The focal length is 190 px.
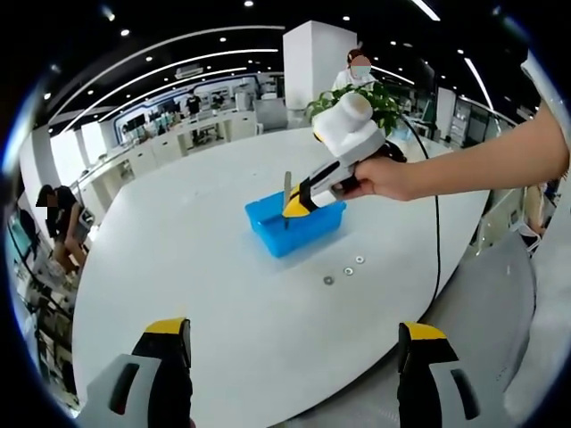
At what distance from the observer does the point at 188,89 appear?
11.078 feet

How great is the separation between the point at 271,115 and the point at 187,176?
6.780 feet

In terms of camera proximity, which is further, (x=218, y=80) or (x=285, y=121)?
(x=218, y=80)

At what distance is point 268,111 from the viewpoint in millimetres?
2150

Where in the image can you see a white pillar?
[312,53]

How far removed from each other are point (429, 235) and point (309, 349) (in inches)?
14.00

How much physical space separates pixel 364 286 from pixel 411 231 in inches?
7.80

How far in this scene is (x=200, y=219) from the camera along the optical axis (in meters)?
0.425

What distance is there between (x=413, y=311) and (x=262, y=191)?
455mm

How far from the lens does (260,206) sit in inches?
14.94

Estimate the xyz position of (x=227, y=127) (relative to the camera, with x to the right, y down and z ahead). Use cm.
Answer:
(-103.3, -155.9, 235.8)

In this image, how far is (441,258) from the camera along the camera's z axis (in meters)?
0.307

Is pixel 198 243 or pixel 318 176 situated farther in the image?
pixel 198 243

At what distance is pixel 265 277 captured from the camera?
0.302 meters

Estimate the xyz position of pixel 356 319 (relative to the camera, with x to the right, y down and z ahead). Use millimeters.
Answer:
(87, 126, 241)

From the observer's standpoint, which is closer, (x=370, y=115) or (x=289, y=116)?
(x=370, y=115)

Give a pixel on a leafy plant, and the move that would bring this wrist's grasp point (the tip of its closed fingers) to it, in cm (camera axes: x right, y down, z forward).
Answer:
[384, 97], offset (34.0, -58.7, 42.2)

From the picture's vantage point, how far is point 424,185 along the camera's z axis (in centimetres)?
18.8

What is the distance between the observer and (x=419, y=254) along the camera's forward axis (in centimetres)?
32.1
